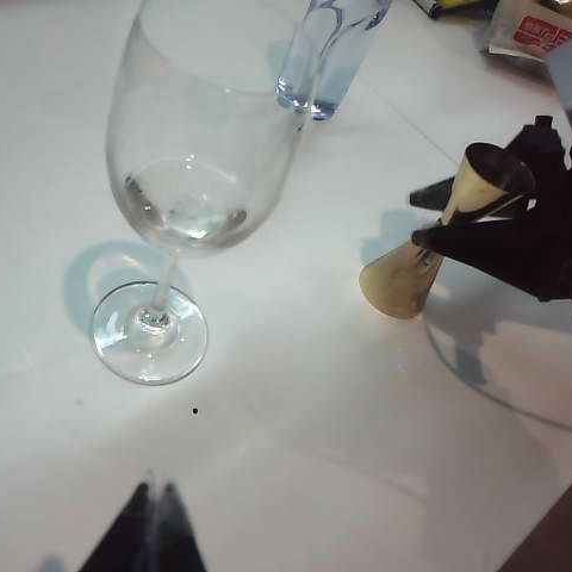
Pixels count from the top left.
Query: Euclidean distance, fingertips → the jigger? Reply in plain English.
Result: The separation between the fingertips and the jigger measures 30.0 centimetres.
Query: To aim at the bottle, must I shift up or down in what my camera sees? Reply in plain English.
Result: In this camera frame, the fingers aim at the bottle once they move up.
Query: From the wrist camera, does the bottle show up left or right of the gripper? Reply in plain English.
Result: Aligning the TCP with the bottle requires a shift to the right.
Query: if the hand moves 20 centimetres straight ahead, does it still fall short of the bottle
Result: yes
